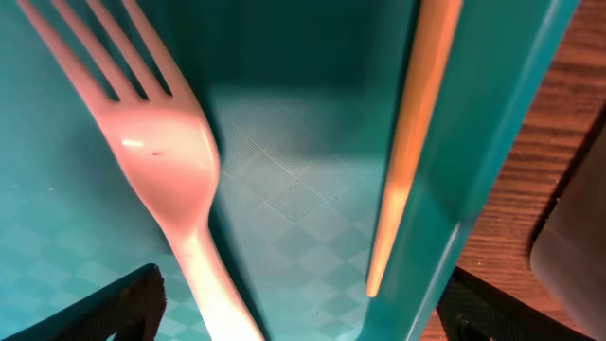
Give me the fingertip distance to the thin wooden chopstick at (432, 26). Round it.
Approx. 3 in.

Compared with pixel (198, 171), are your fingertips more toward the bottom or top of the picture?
Bottom.

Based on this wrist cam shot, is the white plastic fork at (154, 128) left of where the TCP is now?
Yes.

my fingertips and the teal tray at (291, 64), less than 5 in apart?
Yes.

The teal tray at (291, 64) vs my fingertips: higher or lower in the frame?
Higher.

